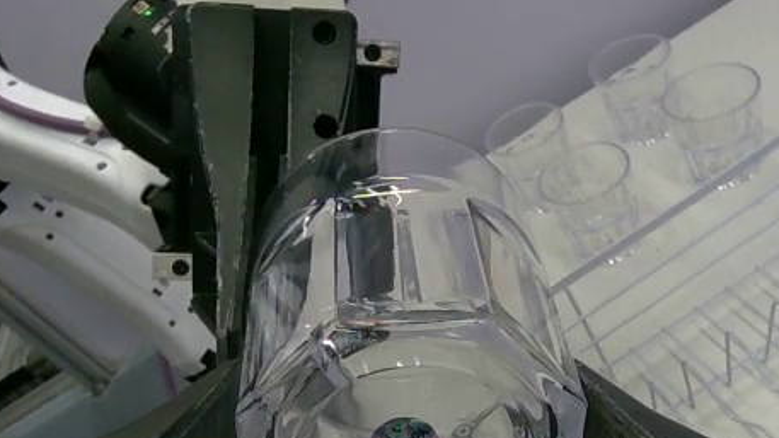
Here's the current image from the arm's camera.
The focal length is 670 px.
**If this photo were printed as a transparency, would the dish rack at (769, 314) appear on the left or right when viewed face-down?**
left

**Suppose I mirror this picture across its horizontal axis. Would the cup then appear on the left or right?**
right

